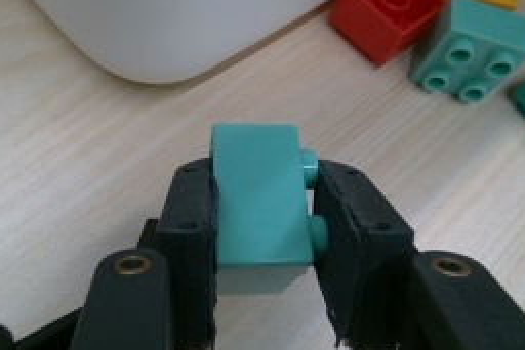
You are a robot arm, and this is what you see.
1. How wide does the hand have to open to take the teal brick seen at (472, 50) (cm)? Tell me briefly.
Roughly 3.5 centimeters.
